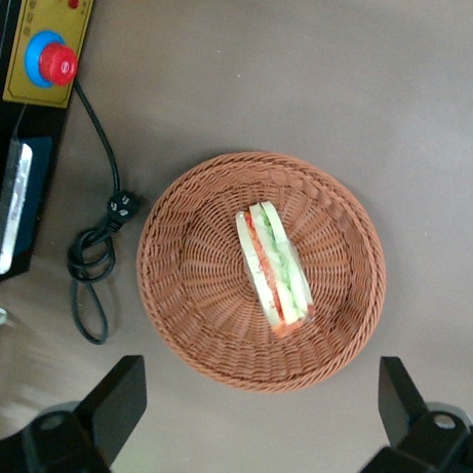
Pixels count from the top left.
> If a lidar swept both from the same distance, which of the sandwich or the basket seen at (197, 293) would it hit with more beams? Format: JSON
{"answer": "the basket"}
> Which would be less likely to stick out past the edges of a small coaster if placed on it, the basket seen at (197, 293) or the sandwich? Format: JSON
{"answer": "the sandwich"}
